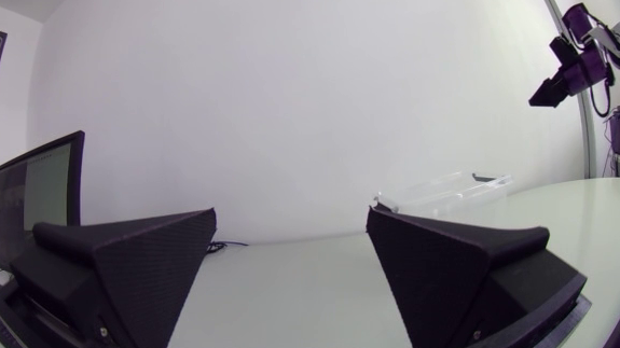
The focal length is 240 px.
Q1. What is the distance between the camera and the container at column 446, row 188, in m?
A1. 0.545 m.

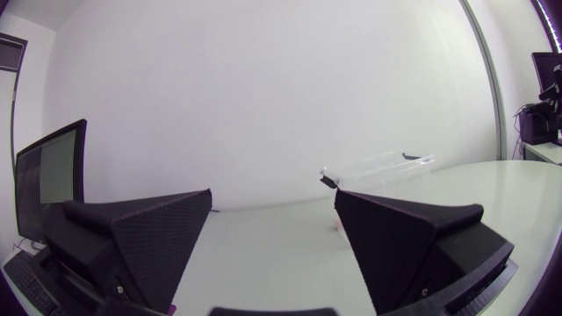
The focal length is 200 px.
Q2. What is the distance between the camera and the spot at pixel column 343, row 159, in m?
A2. 0.784 m.

